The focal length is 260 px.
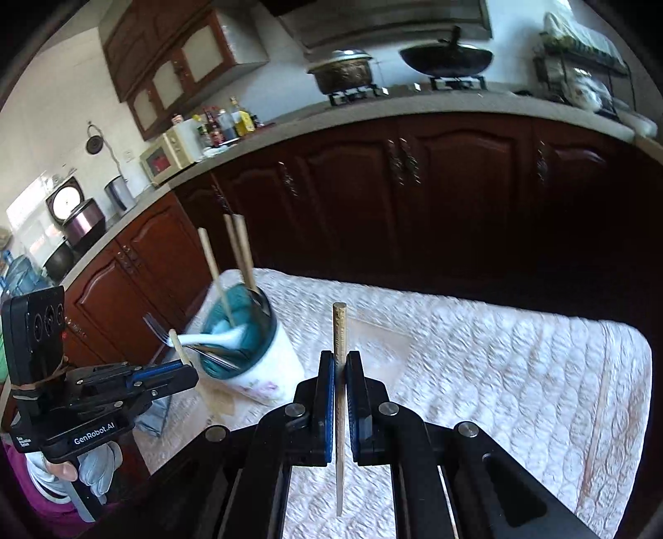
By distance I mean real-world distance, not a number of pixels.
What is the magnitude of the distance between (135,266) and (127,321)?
11.19 inches

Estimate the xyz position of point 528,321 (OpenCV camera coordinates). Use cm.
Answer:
(24.2, 3.3, 25.0)

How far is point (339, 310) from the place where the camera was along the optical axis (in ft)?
0.349

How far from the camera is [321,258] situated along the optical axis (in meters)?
1.103

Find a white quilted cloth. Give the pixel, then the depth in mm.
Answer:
(497,364), 257 mm

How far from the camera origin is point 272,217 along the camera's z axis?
3.351 feet

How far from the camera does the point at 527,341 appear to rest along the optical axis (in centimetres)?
24.2

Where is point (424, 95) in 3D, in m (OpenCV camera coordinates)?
(0.235, -0.515, 0.481)

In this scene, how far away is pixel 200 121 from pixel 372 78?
0.962 metres

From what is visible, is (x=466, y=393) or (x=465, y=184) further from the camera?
(x=465, y=184)

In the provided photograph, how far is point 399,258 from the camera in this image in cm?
93.9

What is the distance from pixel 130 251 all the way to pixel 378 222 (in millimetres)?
1160

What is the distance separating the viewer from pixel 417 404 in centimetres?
28.3

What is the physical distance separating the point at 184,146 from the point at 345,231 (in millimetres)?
1089

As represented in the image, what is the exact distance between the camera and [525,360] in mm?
237

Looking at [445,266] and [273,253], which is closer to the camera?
[445,266]

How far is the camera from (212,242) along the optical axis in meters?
1.327
